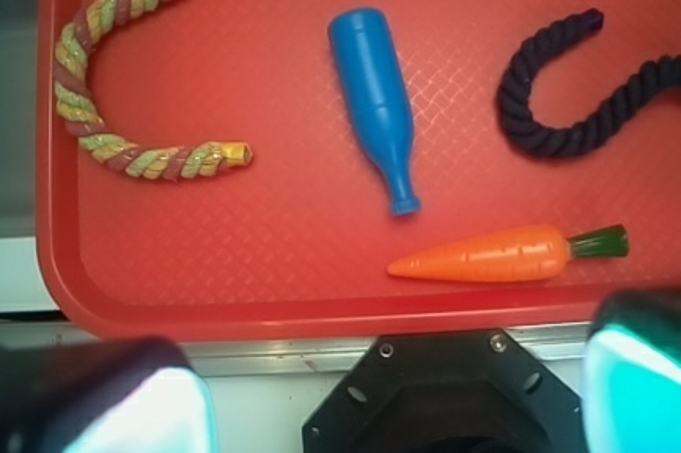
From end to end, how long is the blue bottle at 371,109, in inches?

Best guess, 4.5in.

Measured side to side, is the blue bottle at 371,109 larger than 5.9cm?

no

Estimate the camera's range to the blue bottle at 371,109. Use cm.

Close to 27.9cm.

